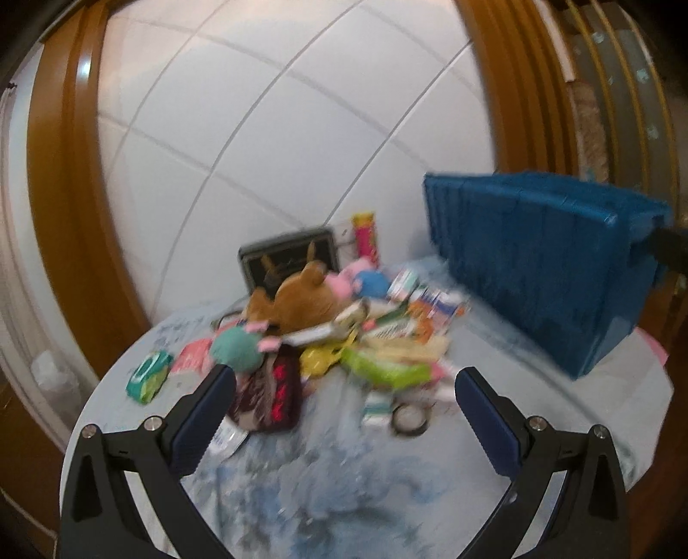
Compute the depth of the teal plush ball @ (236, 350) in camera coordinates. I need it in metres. The camera is 0.388 metres from the teal plush ball @ (236, 350).
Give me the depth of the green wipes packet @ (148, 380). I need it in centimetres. 45.0 centimetres.
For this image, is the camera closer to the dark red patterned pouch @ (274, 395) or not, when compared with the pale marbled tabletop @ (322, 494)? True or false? false
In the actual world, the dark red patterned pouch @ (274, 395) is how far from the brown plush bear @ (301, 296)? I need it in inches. About 6.8 inches, straight-line.
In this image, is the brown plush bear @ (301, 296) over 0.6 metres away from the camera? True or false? false
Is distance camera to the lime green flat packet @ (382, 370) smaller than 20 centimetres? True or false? false
